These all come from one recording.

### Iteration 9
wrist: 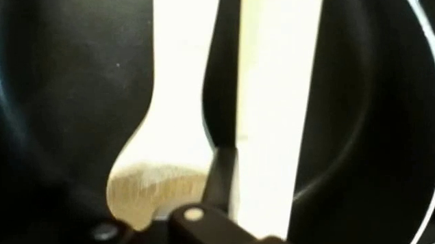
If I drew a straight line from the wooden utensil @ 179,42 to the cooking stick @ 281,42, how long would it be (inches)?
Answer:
About 1.5 inches.
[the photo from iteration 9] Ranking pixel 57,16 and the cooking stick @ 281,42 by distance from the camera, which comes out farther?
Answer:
Pixel 57,16.
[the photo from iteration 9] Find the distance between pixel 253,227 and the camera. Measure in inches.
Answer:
About 7.0 inches.

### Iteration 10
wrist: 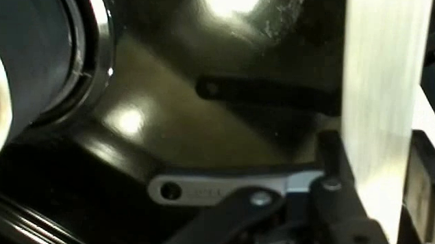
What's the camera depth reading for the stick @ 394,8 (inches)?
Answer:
About 5.0 inches.
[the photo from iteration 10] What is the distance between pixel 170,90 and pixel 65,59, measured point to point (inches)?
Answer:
About 3.7 inches.
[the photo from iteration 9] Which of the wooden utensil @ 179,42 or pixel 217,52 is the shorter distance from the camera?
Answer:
The wooden utensil @ 179,42.
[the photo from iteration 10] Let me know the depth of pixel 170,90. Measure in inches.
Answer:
About 19.0 inches.
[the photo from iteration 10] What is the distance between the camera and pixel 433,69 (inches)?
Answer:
About 16.0 inches.
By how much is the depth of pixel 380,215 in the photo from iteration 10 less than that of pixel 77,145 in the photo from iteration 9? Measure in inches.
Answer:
4.8 inches.
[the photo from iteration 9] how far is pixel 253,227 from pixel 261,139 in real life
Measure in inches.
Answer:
About 1.4 inches.
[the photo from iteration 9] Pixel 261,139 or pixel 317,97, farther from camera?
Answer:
Pixel 317,97.
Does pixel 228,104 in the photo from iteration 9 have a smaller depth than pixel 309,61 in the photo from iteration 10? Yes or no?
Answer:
Yes.
